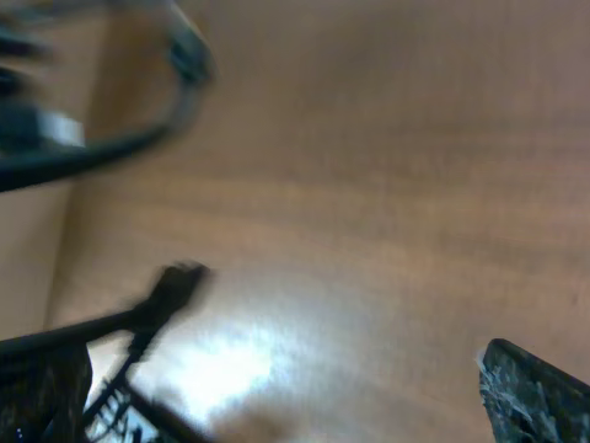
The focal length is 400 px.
Question: The surface at (x=373, y=332) — depth? Measure in cm. A rough figure will do. Tell me briefly.
Answer: About 34 centimetres.

Question: For my depth test, please say which of the surface at (x=502, y=97) and the surface at (x=518, y=420) is the farther object. Tell me briefly.
Answer: The farther one is the surface at (x=502, y=97).

Question: whether the surface at (x=186, y=329) is farther from the viewer than the surface at (x=519, y=423)
(yes/no)
Answer: yes

Question: the depth at the surface at (x=477, y=404)? Measure in cm. A rough figure will do. Tell me briefly.
Answer: That's 28 centimetres.

Question: Please compute the straight-line distance between the surface at (x=502, y=97) and the surface at (x=530, y=345). Measure in cm. A rough figure will do. Tell me briefly.
Answer: The distance is about 18 centimetres.

Question: Could you estimate how far the surface at (x=530, y=345) is from the camera? Measure in cm. A rough figure will do. Tell me briefly.
Answer: 27 centimetres from the camera.

